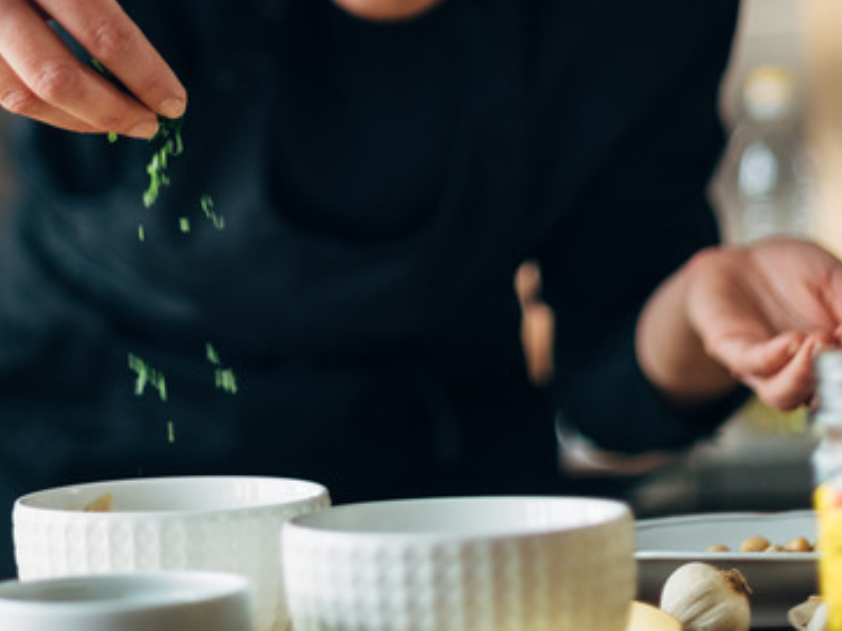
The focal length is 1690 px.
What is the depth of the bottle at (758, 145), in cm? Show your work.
Opposite edges: (762, 65), (762, 238)
Physical size ≈ 23.4 cm
Apparent size = 238 - 65 = 173 px
Distance from the camera = focal length * physical size / apparent size = 1690 * 23.4 / 173 = 228.6 cm
